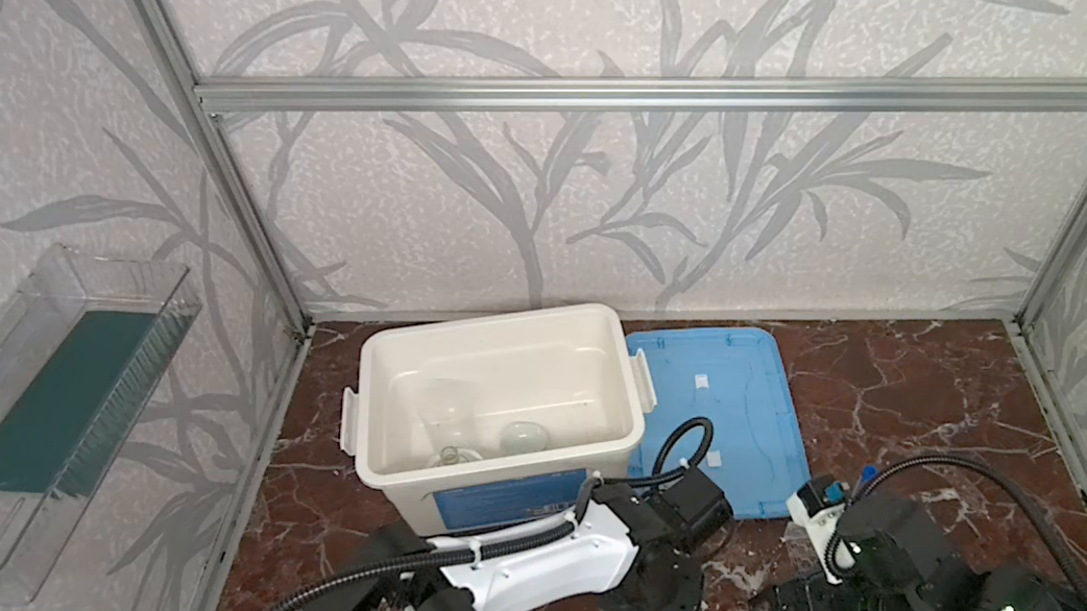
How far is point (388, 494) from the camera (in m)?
0.894
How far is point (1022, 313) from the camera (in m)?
1.266
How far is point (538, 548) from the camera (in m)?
0.558
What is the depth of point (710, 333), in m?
1.217
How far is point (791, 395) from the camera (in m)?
1.124
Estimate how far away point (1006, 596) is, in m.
0.541
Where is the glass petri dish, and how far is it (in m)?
(525, 437), 1.069 m
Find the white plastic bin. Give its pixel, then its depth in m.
(488, 419), 1.127 m
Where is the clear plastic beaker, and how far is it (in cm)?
(443, 410), 101.8 cm
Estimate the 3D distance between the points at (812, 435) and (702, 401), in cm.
16.4
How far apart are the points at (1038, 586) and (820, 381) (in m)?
0.637
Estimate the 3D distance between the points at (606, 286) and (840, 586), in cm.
68.4
